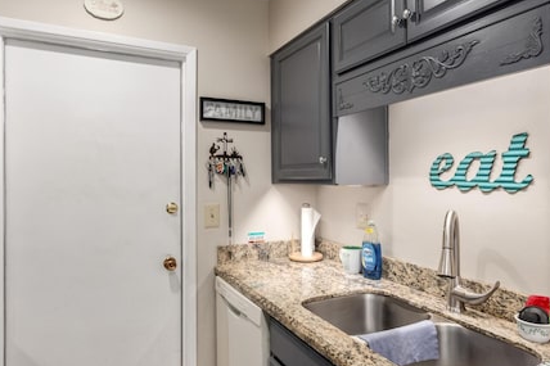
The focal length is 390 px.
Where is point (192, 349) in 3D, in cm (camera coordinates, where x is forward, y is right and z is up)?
(213, -44, -89)

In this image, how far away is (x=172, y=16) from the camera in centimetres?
208

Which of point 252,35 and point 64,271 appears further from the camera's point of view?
point 252,35

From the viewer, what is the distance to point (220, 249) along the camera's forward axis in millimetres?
2175

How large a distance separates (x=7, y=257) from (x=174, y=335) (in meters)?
0.88

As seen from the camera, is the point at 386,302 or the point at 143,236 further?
the point at 143,236

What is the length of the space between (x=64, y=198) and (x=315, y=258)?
1.30 meters

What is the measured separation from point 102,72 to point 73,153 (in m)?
0.42

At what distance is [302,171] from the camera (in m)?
1.95

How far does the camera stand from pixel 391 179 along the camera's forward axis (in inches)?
71.0

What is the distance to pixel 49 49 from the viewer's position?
1.89 meters

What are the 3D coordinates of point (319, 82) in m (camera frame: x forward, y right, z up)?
(1.77, 0.20, 0.45)

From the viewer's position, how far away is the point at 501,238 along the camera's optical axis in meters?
1.32

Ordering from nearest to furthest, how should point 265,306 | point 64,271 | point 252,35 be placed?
point 265,306
point 64,271
point 252,35

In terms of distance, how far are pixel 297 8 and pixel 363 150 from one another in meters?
0.81

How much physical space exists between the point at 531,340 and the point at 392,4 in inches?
44.4

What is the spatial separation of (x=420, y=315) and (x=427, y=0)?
1.07 metres

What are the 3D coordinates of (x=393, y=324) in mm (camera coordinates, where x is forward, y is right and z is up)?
(1551, 475, -562)

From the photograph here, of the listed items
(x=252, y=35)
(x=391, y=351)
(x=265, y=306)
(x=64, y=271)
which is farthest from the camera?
(x=252, y=35)

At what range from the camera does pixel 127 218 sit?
203 cm

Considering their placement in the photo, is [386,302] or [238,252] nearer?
[386,302]

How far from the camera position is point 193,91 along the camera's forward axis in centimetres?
211

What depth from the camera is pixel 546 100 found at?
116 centimetres
